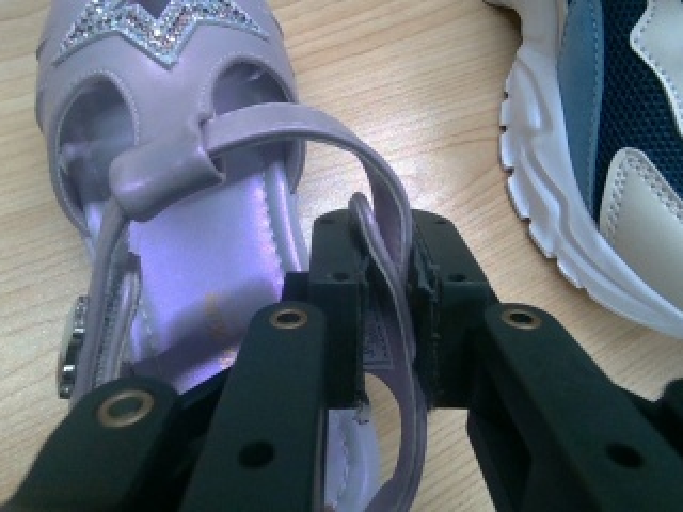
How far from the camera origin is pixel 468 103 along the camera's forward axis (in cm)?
17.2

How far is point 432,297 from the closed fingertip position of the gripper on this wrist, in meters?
0.030

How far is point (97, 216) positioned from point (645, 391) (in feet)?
0.569

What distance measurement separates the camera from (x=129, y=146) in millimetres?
115

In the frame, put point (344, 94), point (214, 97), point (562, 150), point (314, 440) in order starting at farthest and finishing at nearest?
point (344, 94), point (562, 150), point (214, 97), point (314, 440)

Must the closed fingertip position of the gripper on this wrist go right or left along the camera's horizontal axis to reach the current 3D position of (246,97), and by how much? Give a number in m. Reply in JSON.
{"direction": "left", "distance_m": 0.034}

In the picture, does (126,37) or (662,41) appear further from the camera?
(662,41)

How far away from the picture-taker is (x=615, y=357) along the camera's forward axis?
14.9 centimetres

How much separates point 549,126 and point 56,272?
154mm

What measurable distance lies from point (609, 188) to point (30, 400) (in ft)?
0.544

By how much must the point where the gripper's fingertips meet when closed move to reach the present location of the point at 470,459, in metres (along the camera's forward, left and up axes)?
(0.019, -0.025, -0.052)

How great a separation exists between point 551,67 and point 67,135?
14.3 cm

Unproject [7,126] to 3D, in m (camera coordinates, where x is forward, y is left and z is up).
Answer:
(0.142, 0.102, 0.040)

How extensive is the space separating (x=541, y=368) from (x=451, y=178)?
106 mm

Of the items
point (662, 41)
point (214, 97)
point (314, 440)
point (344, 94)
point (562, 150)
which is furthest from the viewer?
point (344, 94)

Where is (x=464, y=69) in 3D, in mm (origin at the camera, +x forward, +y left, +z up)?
(177, -47, 72)

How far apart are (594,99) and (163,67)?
0.378 ft

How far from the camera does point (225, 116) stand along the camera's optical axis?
0.238ft

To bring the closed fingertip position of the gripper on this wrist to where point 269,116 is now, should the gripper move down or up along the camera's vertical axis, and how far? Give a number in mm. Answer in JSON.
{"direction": "up", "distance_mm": 27}

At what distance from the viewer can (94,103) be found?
0.337 feet

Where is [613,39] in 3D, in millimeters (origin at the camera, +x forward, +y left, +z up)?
(126, -76, 60)

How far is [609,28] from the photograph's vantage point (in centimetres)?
12.7

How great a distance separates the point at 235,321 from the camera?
10.9 centimetres

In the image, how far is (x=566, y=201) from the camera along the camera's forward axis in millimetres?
141

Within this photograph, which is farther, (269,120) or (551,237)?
(551,237)

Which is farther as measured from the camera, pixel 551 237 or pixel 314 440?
pixel 551 237

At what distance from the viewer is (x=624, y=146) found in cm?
12.5
